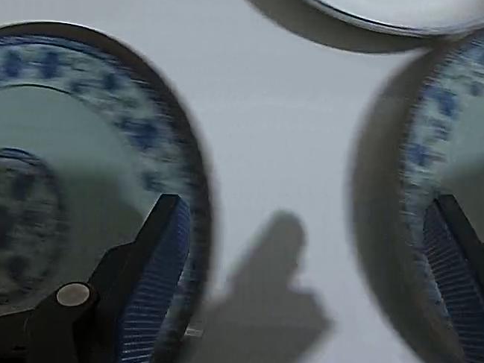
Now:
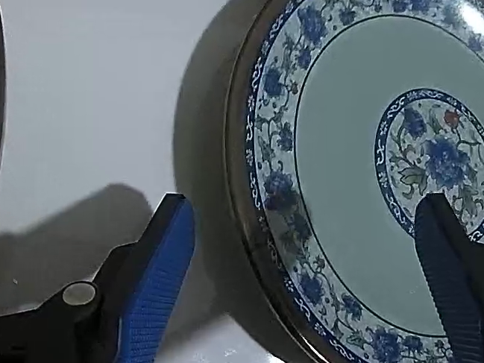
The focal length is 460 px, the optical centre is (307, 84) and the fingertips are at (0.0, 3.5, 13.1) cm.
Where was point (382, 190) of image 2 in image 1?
out of view
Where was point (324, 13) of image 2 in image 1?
[452, 90]
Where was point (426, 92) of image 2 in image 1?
out of view
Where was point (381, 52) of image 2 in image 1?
out of view
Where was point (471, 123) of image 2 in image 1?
out of view
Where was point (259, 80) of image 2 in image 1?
[406, 155]
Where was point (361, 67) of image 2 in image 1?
out of view
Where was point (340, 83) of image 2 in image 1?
[475, 145]
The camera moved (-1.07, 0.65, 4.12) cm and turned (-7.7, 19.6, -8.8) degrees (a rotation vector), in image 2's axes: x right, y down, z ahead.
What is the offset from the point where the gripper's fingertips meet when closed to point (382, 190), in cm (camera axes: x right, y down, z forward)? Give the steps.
Same point in image 1: out of view, so can't triangulate
Estimated depth ≈ 17.2 cm
Right of the camera ≈ 2.9 cm
Down from the camera ≈ 4.1 cm
Offset = (right, down, depth) - fingertips = (2.9, 4.1, 17.2) - (0.0, 3.5, 13.1) = (2.9, 0.6, 4.1) cm
Is that point where the fingertips would close? no
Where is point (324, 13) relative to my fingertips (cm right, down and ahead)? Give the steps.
Same point in image 1: (452, 90)
Lens distortion: too large to triangulate
Estimated depth ≈ 18.1 cm
Right of the camera = (x - centre x) * depth / focal length = (324 - 307) * 18.1 / 460 = 0.7 cm
Down from the camera = (y - centre y) * depth / focal length = (13 - 84) * 18.1 / 460 = -2.8 cm
Offset = (right, down, depth) - fingertips = (0.7, -2.8, 18.1) - (0.0, 3.5, 13.1) = (0.7, -6.3, 5.0) cm
Is that point where the fingertips would close? no
